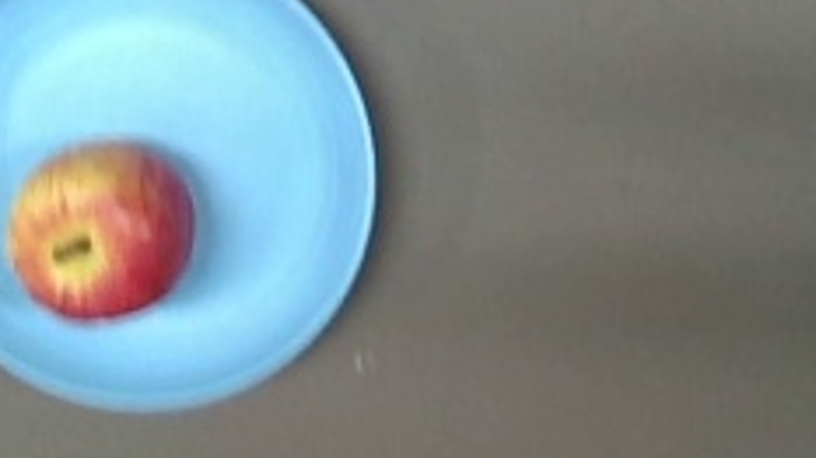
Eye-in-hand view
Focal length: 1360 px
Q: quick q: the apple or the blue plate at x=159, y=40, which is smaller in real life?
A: The apple.
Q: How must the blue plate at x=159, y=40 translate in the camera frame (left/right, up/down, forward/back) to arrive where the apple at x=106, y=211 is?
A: 11 mm to the left, 70 mm down, 46 mm back.
